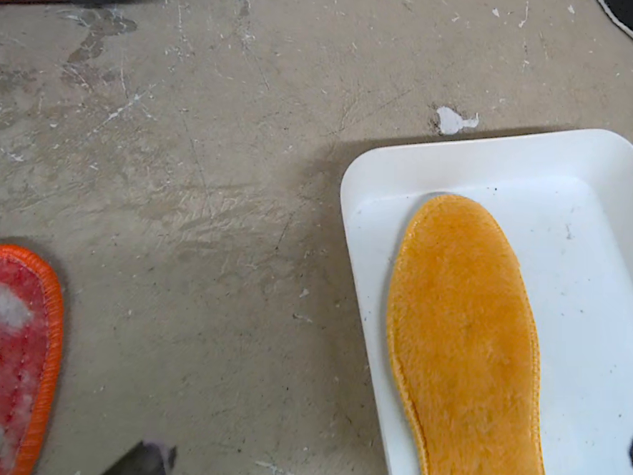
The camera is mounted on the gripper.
**What is the depth value of pixel (3, 400)? Roughly is fine.**
0.23 metres.

**Does the storage box @ (606, 294) lie beyond 0.6 metres of the camera?**
No.

**What distance separates pixel (611, 213) from the camera? Roughly is fine.**
0.28 metres.

